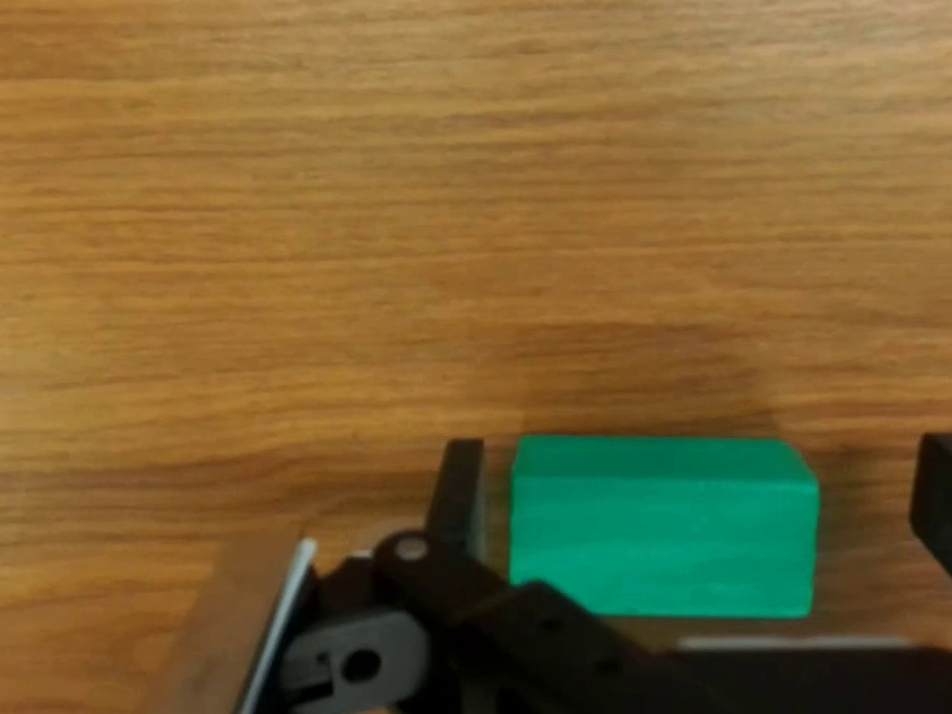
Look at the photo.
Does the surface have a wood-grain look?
Yes, it has a brown wood-grain pattern.
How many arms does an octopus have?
An octopus has eight arms.
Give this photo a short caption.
Gripper beside a green block
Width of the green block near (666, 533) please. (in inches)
About 1.5 in.
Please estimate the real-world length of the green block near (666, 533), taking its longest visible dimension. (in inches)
About 2.4 in.
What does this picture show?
A green block sits on a wood-grain surface near the dark fingers of a gripper.
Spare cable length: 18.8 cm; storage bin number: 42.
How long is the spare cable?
18.8 cm
